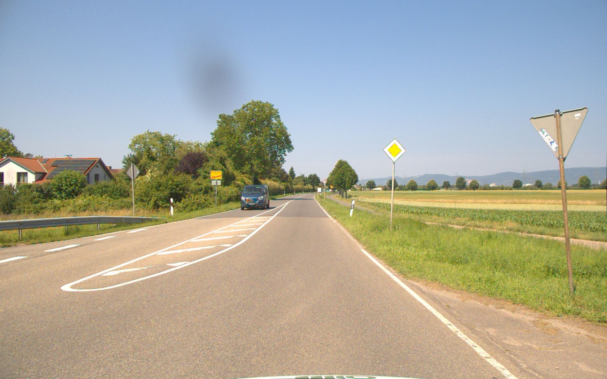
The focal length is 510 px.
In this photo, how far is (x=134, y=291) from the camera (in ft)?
25.3

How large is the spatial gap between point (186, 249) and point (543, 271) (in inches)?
332

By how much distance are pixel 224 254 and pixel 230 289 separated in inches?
167

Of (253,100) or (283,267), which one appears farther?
(253,100)

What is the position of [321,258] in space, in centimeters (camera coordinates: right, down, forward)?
(28, 154, 1136)

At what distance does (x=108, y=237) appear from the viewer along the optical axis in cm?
1815

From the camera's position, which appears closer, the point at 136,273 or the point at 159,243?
the point at 136,273

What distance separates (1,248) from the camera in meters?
15.9

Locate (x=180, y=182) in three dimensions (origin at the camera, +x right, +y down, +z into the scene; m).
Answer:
(-11.76, -0.33, 47.13)

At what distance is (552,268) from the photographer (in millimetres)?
11329

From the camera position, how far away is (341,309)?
6446 millimetres

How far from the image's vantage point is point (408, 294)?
7417 millimetres

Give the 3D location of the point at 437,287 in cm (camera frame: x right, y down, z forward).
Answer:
(206, 153, 814)

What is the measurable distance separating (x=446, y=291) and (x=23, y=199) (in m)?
57.9

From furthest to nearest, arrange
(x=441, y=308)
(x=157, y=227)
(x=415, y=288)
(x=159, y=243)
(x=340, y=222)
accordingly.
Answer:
(x=340, y=222) > (x=157, y=227) > (x=159, y=243) > (x=415, y=288) > (x=441, y=308)

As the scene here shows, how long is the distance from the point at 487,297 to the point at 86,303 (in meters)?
5.61

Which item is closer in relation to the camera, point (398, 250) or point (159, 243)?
point (398, 250)

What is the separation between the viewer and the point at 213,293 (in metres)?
7.42

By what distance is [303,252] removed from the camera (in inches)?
495

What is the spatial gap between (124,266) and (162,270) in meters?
1.38

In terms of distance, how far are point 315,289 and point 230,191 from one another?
4591 cm

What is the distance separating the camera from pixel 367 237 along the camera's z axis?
15.0 meters

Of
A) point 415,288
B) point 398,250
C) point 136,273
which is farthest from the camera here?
point 398,250
